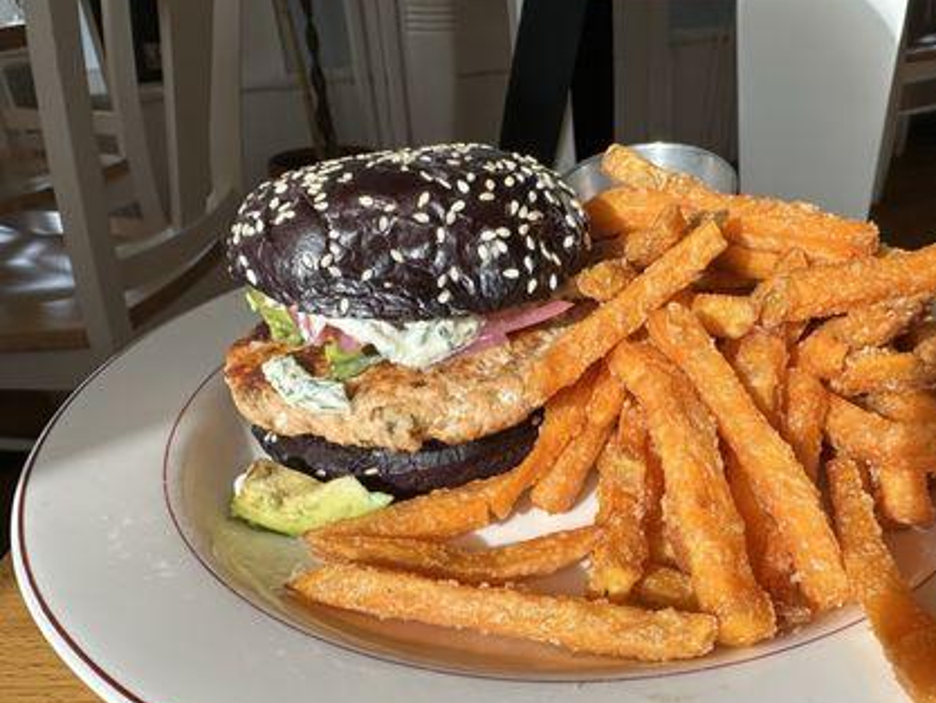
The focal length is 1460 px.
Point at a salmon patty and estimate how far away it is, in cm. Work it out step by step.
Position in the image: (400, 396)
Endpoints: (234, 400), (530, 391)
Size in pixels = √((530 − 234)² + (400 − 391)²) = 296 px
Real size ≈ 8.5 cm
Depth = focal length × real size ÷ size in pixels = 1460 × 8.5 ÷ 296 = 41.9 cm
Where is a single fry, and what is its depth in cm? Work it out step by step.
Position in the image: (510, 614)
Endpoints: (290, 582), (712, 641)
Size in pixels = √((712 − 290)² + (641 − 582)²) = 426 px
Real size ≈ 10.1 cm
Depth = focal length × real size ÷ size in pixels = 1460 × 10.1 ÷ 426 = 34.6 cm
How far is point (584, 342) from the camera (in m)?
0.388
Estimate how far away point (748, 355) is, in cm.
38.5
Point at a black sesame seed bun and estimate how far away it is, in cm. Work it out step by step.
Position in the image: (409, 234)
Endpoints: (230, 243), (584, 225)
Size in pixels = √((584 − 230)² + (243 − 225)²) = 354 px
Real size ≈ 10.2 cm
Depth = focal length × real size ÷ size in pixels = 1460 × 10.2 ÷ 354 = 42.1 cm
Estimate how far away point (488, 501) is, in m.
0.393
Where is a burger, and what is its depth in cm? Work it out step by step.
Position in the image: (400, 311)
Endpoints: (270, 454), (535, 162)
Size in pixels = √((535 − 270)² + (454 − 162)²) = 394 px
Real size ≈ 11.4 cm
Depth = focal length × real size ÷ size in pixels = 1460 × 11.4 ÷ 394 = 42.2 cm
